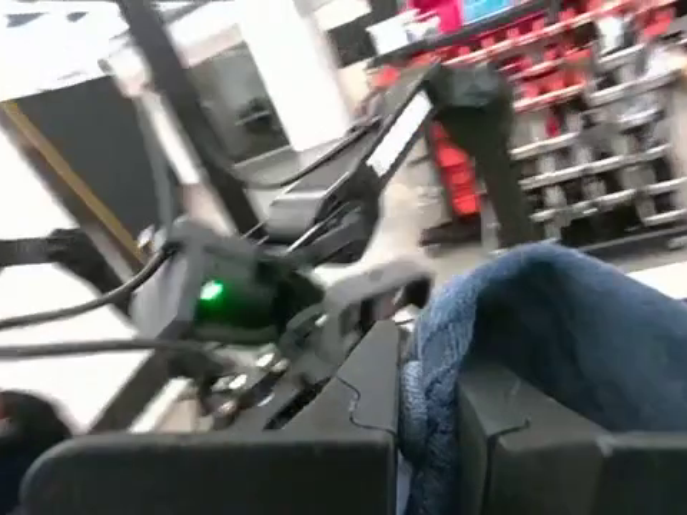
[INFO] additional distance the spot at (191, 27) beyond the spot at (420, 213): 4.3 feet
[INFO] which farther the spot at (631, 168) vs the spot at (85, 172): the spot at (85, 172)
[INFO] measured depth of the spot at (98, 392): 7.7 feet
[INFO] lens-to-spot at (43, 285) distance: 7.3 feet
[INFO] dist the spot at (631, 168) to the spot at (43, 285): 9.0 feet
[INFO] the spot at (5, 89) z distance from camera: 7.9 feet
